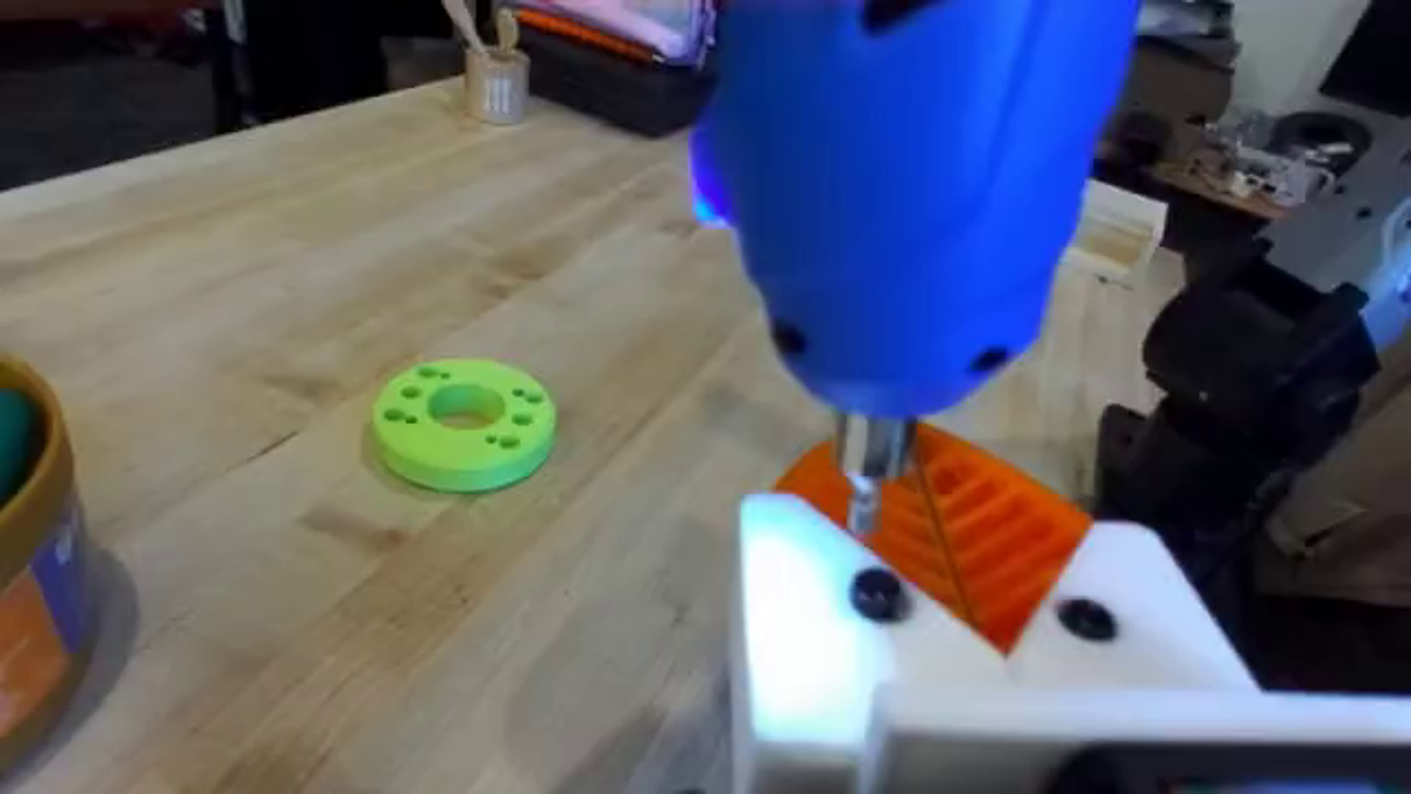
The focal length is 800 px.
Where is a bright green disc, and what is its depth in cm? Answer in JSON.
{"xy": [464, 411], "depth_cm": 43.1}
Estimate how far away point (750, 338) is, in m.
0.558
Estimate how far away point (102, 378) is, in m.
0.411
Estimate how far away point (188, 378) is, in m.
0.422
